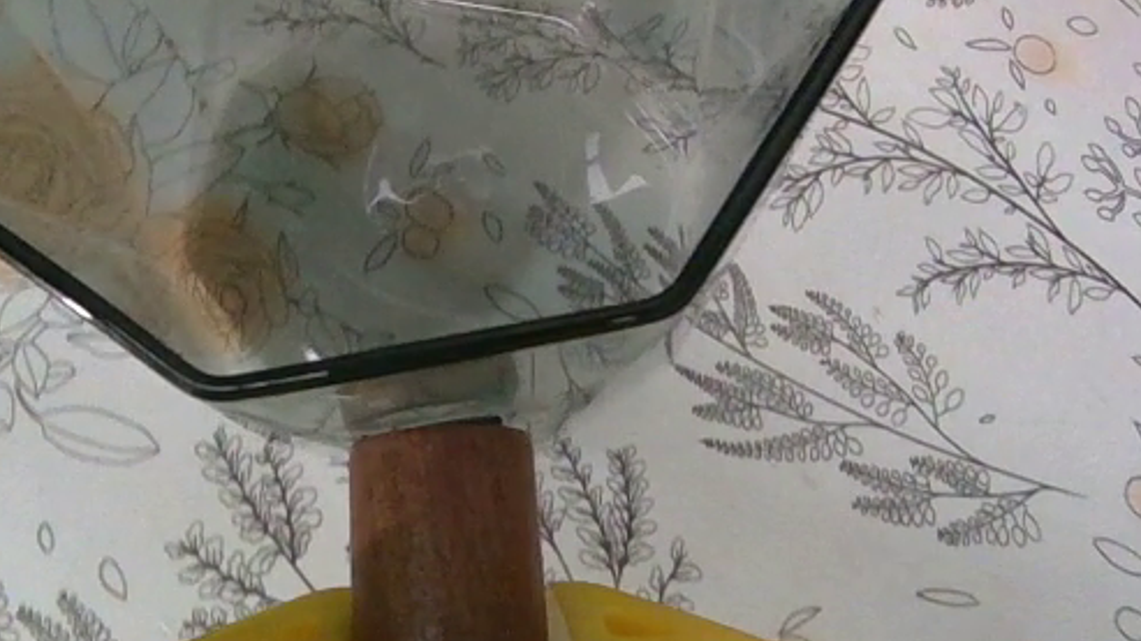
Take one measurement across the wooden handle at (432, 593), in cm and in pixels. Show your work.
Actual size: about 1.6 cm
Edge pixels: (351, 600), (543, 585)
Size in the image = sqrt((543 - 351)^2 + (600 - 585)^2) = 193 px
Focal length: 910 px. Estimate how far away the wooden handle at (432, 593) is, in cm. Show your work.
Distance from the camera = focal length * actual size / size in the image = 910 * 1.6 / 193 = 7.5 cm
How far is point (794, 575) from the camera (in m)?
0.154
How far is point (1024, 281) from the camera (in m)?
0.172
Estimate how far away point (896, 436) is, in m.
0.162
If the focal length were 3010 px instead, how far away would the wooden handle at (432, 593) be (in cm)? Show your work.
Distance from the camera = focal length * actual size / size in the image = 3010 * 1.6 / 193 = 25.0 cm
